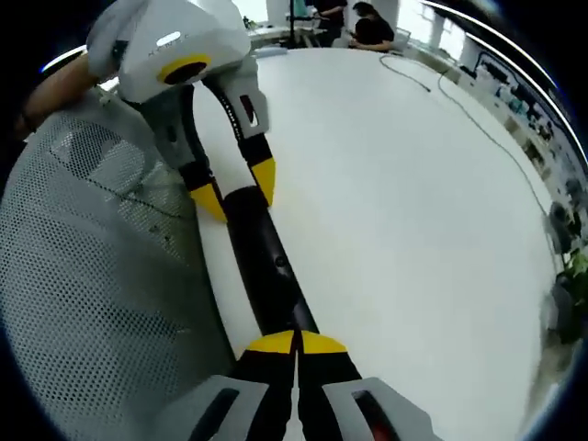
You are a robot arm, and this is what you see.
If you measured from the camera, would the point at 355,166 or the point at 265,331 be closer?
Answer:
point at 265,331
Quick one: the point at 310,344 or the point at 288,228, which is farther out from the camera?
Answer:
point at 288,228
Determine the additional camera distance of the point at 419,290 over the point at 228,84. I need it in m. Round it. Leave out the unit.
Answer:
0.05
